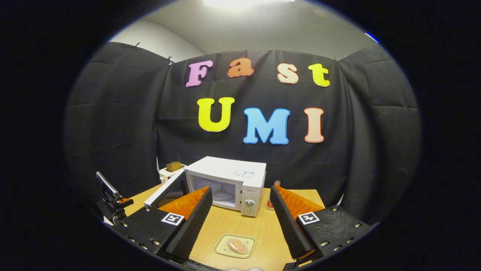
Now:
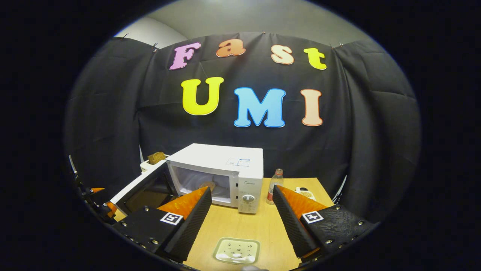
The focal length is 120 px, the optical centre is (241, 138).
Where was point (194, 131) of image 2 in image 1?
[208, 145]
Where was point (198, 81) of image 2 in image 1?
[212, 100]
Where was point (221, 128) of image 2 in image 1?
[232, 143]
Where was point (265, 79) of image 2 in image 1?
[271, 99]
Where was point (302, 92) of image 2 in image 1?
[305, 110]
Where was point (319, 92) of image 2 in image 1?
[322, 109]
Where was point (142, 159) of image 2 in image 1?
[158, 167]
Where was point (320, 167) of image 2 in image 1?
[320, 180]
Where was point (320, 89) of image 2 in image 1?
[322, 107]
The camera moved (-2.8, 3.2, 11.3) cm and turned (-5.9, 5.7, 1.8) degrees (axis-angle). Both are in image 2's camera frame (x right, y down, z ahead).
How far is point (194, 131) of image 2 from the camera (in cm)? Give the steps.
Same point in image 1: (208, 145)
Lens distortion: small
Corrected for the turn = (208, 145) rotated by (5.9, -5.7, -1.8) degrees = (195, 134)
Parallax in y = 134 − 131 = 3 px, too small to triangulate
Depth by eye ≈ 84.5 cm
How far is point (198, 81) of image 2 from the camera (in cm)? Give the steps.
Same point in image 1: (212, 100)
Lens distortion: too large to triangulate
Depth by eye ≈ 77.3 cm
